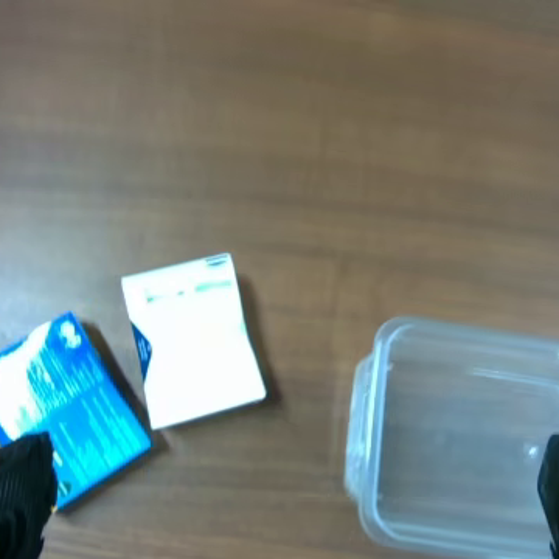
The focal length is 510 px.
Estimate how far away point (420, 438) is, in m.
0.391
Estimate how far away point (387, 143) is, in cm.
46.7
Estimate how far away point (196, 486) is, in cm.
36.0
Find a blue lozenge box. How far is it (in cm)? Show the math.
Pixel: (42, 388)
Edges: (15, 343), (100, 482)
Size in pixels = √((100 - 15)² + (482 - 343)²) = 163 px
Actual size ≈ 11.1 cm
Distance from the camera = focal length × actual size / size in pixels = 510 × 11.1 / 163 = 34.7 cm
